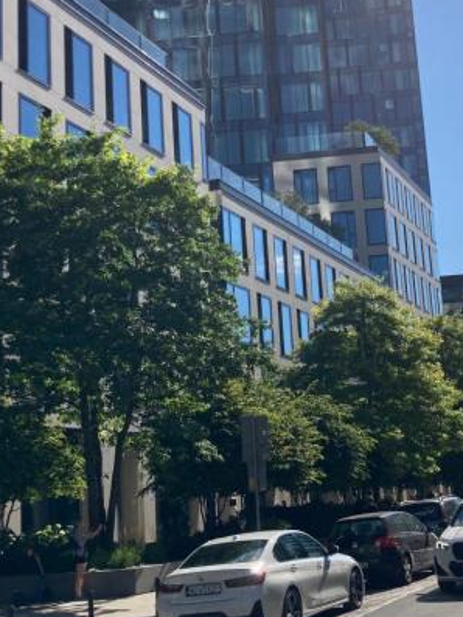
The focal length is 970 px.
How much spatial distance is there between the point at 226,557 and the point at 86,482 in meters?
9.52

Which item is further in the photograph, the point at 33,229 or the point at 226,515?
the point at 226,515

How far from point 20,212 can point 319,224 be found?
1607 inches

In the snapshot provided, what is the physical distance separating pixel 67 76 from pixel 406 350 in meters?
15.2

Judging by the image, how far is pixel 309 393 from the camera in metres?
31.5

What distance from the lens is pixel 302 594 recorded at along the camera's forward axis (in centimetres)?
1348

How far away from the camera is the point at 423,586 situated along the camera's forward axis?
1843cm

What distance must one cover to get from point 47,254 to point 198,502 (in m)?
22.1

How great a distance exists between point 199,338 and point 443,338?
94.7ft

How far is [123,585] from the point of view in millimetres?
20635

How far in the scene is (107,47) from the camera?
36459mm

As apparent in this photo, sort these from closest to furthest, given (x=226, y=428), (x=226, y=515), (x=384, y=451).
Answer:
(x=226, y=428)
(x=384, y=451)
(x=226, y=515)

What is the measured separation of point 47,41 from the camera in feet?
109

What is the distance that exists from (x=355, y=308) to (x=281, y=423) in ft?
34.1

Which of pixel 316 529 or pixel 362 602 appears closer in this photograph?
pixel 362 602

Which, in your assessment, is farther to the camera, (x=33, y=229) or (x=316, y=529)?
(x=316, y=529)

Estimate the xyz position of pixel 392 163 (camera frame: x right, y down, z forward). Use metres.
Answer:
(11.44, -10.29, 68.23)

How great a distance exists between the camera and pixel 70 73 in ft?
112

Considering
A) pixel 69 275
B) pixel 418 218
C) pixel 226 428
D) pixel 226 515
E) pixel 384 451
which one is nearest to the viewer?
pixel 69 275

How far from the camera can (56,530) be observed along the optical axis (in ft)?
74.4

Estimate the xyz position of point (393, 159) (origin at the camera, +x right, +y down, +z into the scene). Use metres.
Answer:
(11.87, -10.91, 70.06)

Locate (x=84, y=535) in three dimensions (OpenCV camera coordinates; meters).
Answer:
(-2.90, 4.52, 19.74)

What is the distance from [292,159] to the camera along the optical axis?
6903 cm
